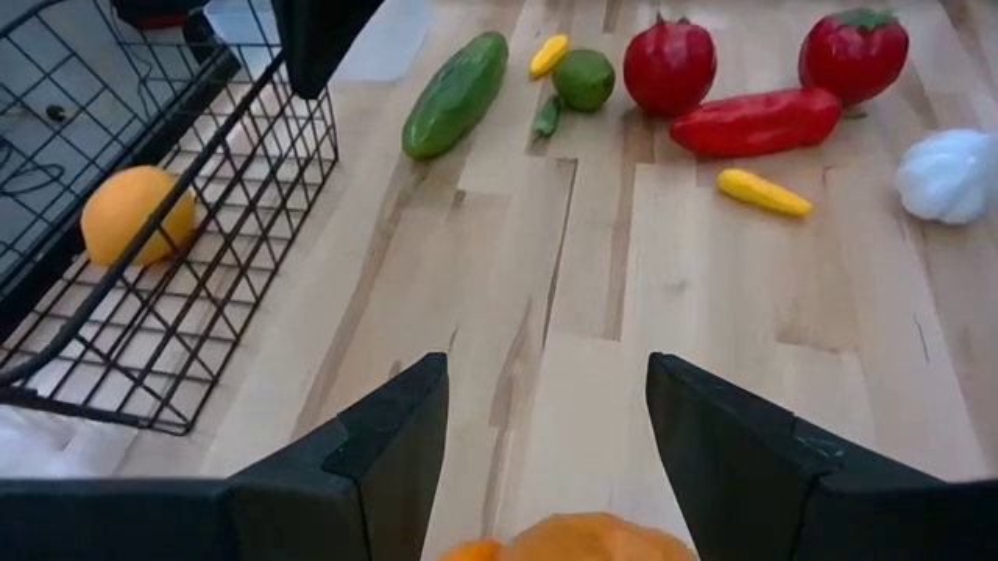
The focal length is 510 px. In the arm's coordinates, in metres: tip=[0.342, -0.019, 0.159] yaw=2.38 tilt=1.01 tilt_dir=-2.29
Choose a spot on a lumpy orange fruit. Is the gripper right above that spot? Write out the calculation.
Lumpy orange fruit: at (122, 203)
Spot straight below the gripper: (548, 516)
Gap right in the image: about -0.270 m
Gap up in the image: about 0.192 m
Image right, in the arm's axes = (cos(yaw), sin(yaw)) = (cos(2.38), sin(2.38)) = (-0.724, 0.690)
Image up, in the arm's axes = (-sin(yaw), cos(yaw)) = (-0.690, -0.724)
Move = gap right * image right + gap up * image up = -0.270 * (-0.724, 0.690) + 0.192 * (-0.690, -0.724) = (0.063, -0.325) m
Target = tip + move = (0.342, -0.019) + (0.063, -0.325) = (0.405, -0.344) m
Distance to move = sqrt(0.063^2 + (-0.325)^2) = 0.331 m
Lined up (within 0.02 m)? 0.331 >= 0.02, so no
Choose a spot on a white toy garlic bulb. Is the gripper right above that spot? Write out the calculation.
White toy garlic bulb: at (944, 176)
Spot straight below the gripper: (548, 516)
Gap right in the image: about 0.252 m
Gap up in the image: about 0.189 m
Image right, in the arm's axes = (cos(yaw), sin(yaw)) = (cos(2.38), sin(2.38)) = (-0.724, 0.690)
Image up, in the arm's axes = (-sin(yaw), cos(yaw)) = (-0.690, -0.724)
Move = gap right * image right + gap up * image up = 0.252 * (-0.724, 0.690) + 0.189 * (-0.690, -0.724) = (-0.313, 0.037) m
Target = tip + move = (0.342, -0.019) + (-0.313, 0.037) = (0.029, 0.018) m
Distance to move = sqrt((-0.313)^2 + 0.037^2) = 0.315 m
Lined up (within 0.02 m)? 0.315 >= 0.02, so no
